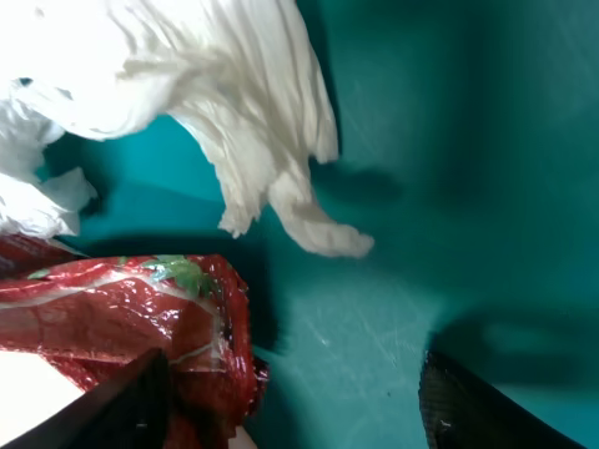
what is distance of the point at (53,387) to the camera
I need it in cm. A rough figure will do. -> 14 centimeters.
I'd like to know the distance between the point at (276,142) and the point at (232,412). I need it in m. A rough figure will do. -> 0.06 meters.
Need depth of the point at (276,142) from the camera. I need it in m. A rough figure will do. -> 0.07 meters.
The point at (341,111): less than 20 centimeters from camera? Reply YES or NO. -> YES.
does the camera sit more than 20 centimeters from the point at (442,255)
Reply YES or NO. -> NO.
